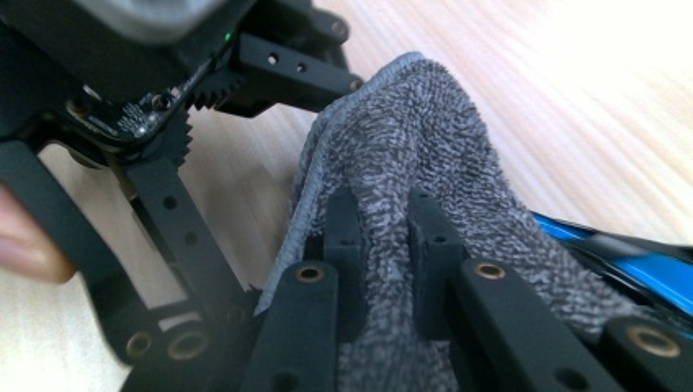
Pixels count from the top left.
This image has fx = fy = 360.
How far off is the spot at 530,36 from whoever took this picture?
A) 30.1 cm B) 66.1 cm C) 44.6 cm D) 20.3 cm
D
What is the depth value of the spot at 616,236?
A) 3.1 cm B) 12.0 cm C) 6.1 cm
B
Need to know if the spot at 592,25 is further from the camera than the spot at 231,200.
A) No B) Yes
B
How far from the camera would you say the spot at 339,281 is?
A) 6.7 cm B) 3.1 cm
A
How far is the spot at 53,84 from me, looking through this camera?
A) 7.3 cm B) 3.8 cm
A
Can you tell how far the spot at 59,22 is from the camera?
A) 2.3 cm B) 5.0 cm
B
